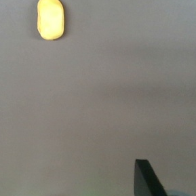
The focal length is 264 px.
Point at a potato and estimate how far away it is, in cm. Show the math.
Location: (50, 17)
Opposite edges: (37, 18), (64, 18)
Apparent size = 64 − 37 = 27 px
Real size ≈ 5.9 cm
Distance from the camera = focal length × real size ÷ apparent size = 264 × 5.9 ÷ 27 = 57.7 cm
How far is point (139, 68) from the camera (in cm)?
62.6
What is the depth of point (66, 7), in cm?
59.4
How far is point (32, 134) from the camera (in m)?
0.670
